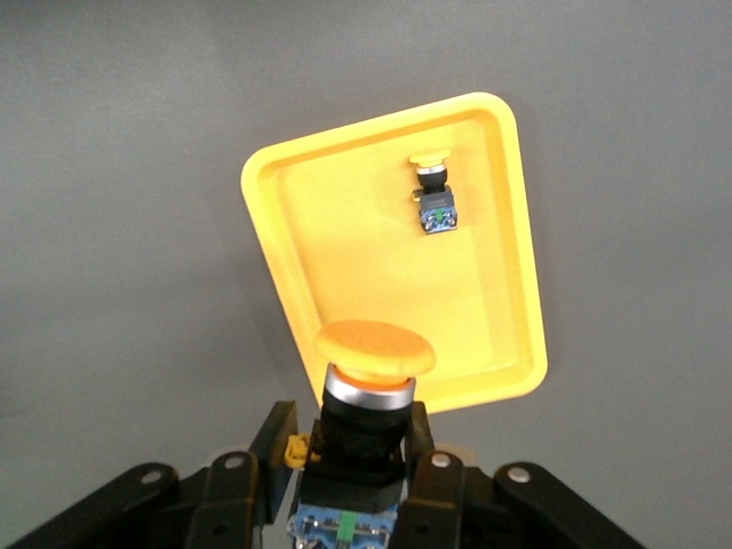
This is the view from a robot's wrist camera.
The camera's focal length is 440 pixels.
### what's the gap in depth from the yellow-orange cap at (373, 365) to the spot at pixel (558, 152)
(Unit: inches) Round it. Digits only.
12

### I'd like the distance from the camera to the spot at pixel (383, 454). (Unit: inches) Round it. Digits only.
5

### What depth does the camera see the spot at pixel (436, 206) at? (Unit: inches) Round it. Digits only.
17

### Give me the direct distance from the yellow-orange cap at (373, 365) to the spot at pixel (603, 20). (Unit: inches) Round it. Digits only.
17

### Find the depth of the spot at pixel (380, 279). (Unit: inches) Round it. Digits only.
19

